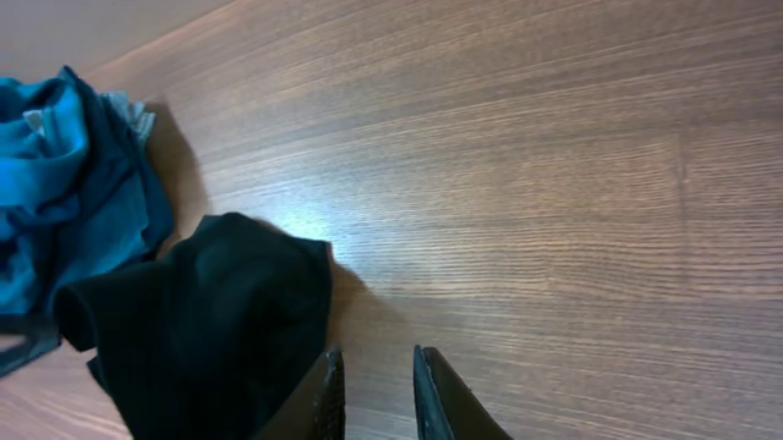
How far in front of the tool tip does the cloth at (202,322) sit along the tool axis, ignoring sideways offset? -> 147 millimeters
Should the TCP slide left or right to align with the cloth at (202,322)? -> left
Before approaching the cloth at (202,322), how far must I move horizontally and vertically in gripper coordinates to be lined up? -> left: 129 millimeters / down: 108 millimeters
